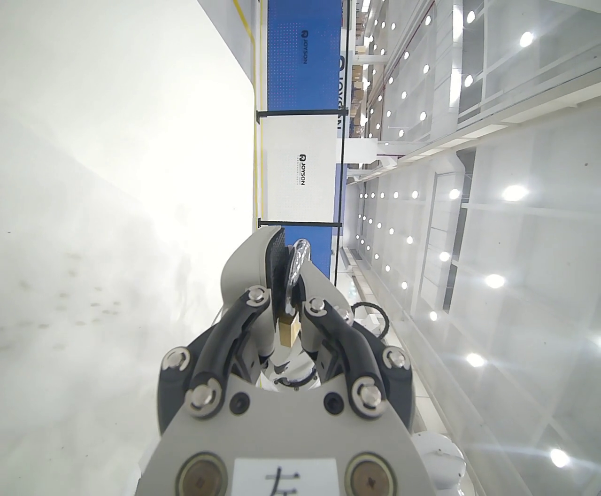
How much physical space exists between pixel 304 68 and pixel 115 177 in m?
2.95

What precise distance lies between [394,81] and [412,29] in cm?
123.2

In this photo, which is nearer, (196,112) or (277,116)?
(196,112)

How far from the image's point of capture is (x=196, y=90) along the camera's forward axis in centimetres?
31.1

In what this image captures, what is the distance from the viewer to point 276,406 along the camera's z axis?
60mm

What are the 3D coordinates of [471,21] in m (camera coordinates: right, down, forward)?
(3.375, -4.260, 3.675)

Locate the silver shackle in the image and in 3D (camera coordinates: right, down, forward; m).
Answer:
(301, 256), at (0.005, 0.004, 0.122)

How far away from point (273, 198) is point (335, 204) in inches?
31.90

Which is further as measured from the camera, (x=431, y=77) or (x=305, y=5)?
(x=431, y=77)

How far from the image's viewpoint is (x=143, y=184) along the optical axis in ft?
0.77

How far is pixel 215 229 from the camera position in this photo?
16.89 inches

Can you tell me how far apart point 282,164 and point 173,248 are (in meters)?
2.71

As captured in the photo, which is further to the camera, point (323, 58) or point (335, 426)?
point (323, 58)

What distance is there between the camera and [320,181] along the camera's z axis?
9.167 ft

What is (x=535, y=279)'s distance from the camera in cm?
327.6

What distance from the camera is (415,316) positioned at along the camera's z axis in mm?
5676

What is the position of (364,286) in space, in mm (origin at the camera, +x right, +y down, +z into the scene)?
(2167, 1134, 6678)

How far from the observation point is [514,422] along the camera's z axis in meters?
3.33
